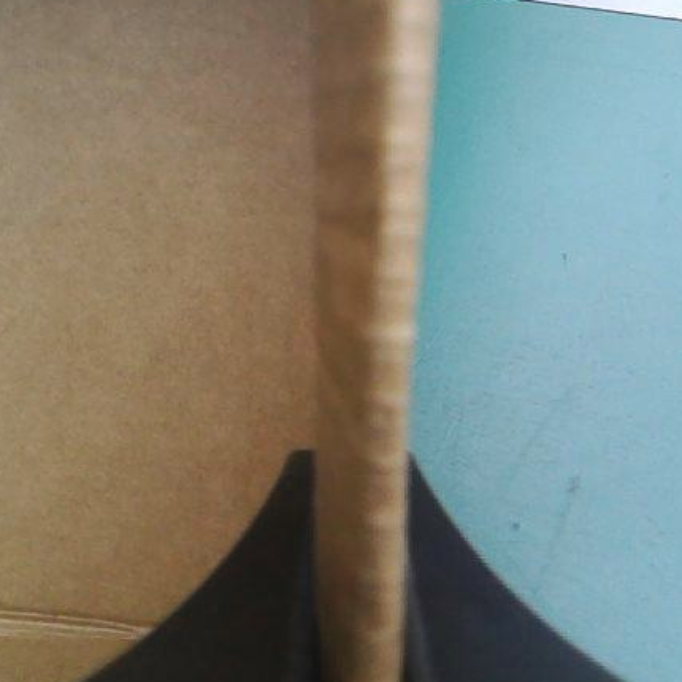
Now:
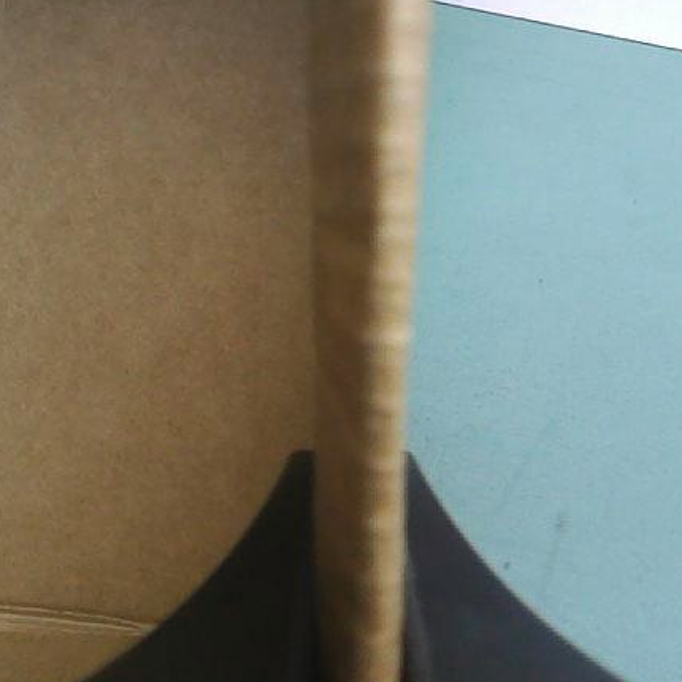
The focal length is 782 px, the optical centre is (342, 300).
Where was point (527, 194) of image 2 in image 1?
[554, 172]
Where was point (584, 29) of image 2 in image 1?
[621, 10]
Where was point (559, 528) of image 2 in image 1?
[570, 492]
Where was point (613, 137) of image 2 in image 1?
[645, 114]
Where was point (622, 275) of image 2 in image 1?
[648, 248]
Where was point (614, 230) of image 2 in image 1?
[642, 205]
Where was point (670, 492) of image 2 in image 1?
out of view
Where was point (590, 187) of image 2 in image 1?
[619, 164]
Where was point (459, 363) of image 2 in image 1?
[479, 335]
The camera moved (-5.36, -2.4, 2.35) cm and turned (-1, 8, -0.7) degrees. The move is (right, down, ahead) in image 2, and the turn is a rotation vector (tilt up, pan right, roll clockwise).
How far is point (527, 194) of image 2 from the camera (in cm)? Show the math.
Match in image 1: (554, 172)
Lens distortion: small
Without the rotation = (554, 172) rotated by (1, -8, 0.7) degrees = (442, 164)
Shift in x = 442 − 527 = -85 px
Pixels from centre = 442 − 342 = 100 px
Depth = (focal length × move right − pixels from centre × move ahead) / shift = (782 × (-5.36) − 100 × 2.35) / (-85) = (-4191.52 − 235) / (-85) = -4426.52 / (-85) = 52.1 cm
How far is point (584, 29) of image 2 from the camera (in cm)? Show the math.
Match in image 1: (621, 10)
Lens distortion: small
Without the rotation = (621, 10) rotated by (1, -8, 0.7) degrees = (508, 9)
Shift in x = 508 − 584 = -76 px
Pixels from centre = 508 − 342 = 166 px
Depth = (focal length × move right − pixels from centre × move ahead) / shift = (782 × (-5.36) − 166 × 2.35) / (-76) = (-4191.52 − 390.1) / (-76) = -4581.62 / (-76) = 60.3 cm
